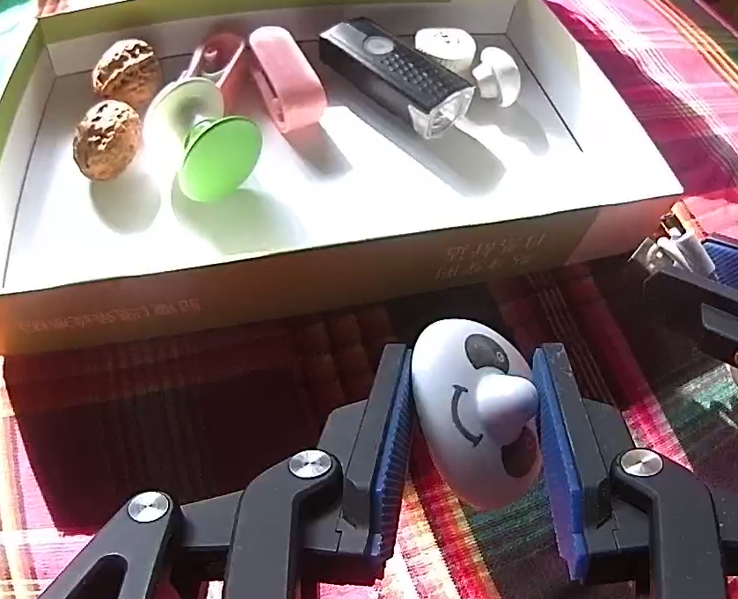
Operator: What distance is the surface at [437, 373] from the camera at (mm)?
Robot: 111
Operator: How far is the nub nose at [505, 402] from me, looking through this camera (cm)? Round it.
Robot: 11
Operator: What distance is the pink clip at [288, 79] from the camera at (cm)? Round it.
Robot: 19
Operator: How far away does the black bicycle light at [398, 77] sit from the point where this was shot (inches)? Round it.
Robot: 8
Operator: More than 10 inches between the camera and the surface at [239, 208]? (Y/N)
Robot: N.
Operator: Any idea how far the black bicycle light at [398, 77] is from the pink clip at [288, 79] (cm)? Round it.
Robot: 4
